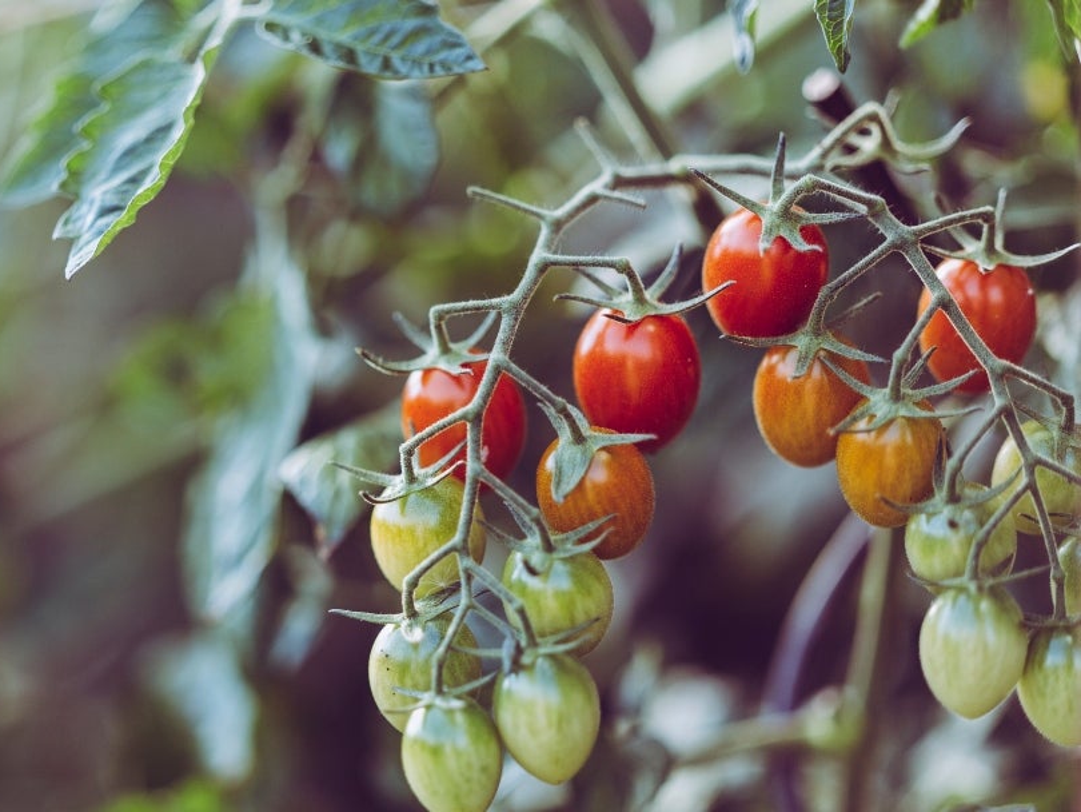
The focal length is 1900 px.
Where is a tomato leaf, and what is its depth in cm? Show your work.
Pixel: (251, 444)
Edge pixels: (211, 619), (283, 238)
Apparent size = √((283 - 211)² + (619 - 238)²) = 388 px
True size ≈ 11.8 cm
Depth = focal length × true size / apparent size = 1900 × 11.8 / 388 = 57.8 cm
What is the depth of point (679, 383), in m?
0.425
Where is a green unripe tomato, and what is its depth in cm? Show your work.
Pixel: (972, 648)
Edge pixels: (966, 717), (978, 588)
Apparent size = √((978 - 966)² + (717 - 588)²) = 130 px
True size ≈ 2.7 cm
Depth = focal length × true size / apparent size = 1900 × 2.7 / 130 = 39.5 cm
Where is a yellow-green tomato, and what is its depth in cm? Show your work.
Pixel: (547, 716)
Edge pixels: (542, 655), (555, 781)
Apparent size = √((555 - 542)² + (781 - 655)²) = 127 px
True size ≈ 2.6 cm
Depth = focal length × true size / apparent size = 1900 × 2.6 / 127 = 38.9 cm
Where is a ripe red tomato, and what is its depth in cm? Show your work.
Pixel: (637, 375)
Edge pixels: (582, 329), (686, 418)
Apparent size = √((686 - 582)² + (418 - 329)²) = 137 px
True size ≈ 3.1 cm
Depth = focal length × true size / apparent size = 1900 × 3.1 / 137 = 43.0 cm
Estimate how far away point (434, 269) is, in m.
0.672
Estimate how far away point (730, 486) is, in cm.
78.0
